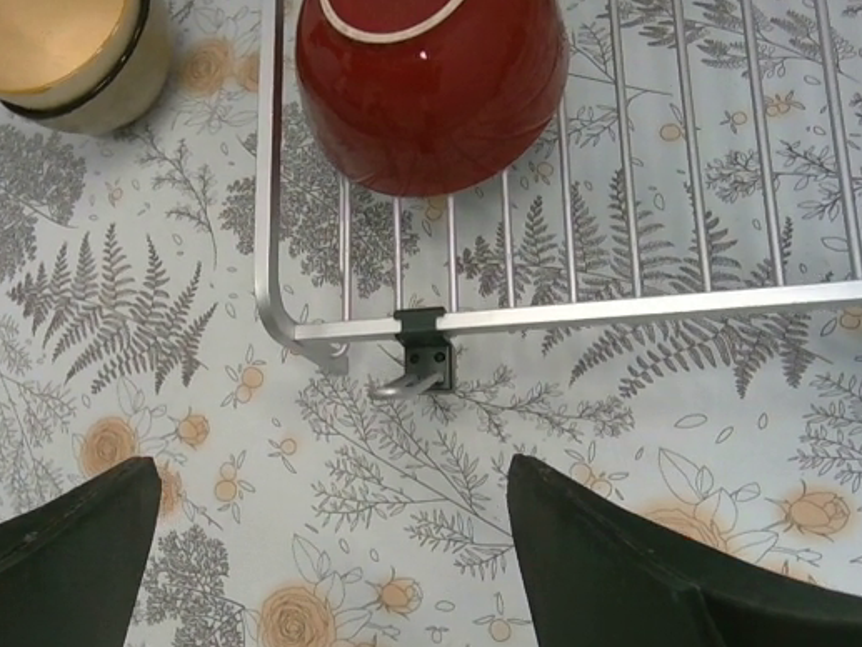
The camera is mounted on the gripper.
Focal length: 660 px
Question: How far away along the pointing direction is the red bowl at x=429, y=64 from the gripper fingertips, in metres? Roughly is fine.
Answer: 0.15 metres along the approach axis.

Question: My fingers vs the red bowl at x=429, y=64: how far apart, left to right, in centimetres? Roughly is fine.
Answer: 3 centimetres to the right or so.

